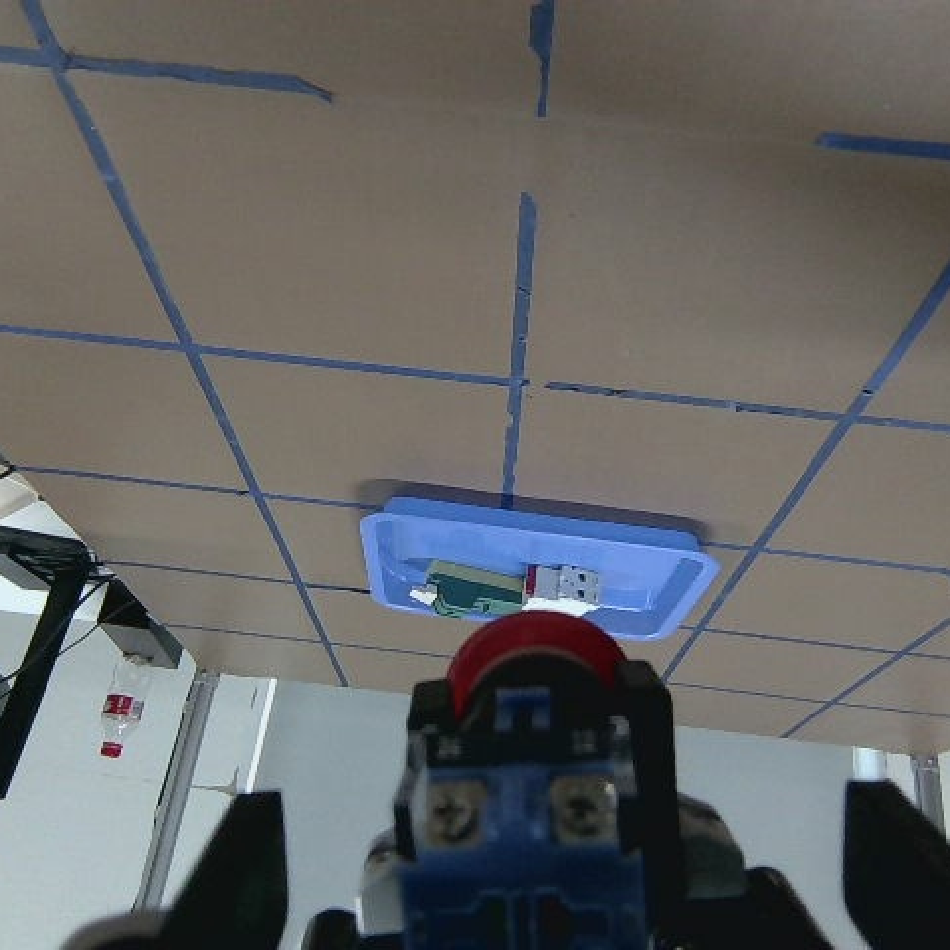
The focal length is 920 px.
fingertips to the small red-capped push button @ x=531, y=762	5 mm left, 13 mm up and 11 mm back
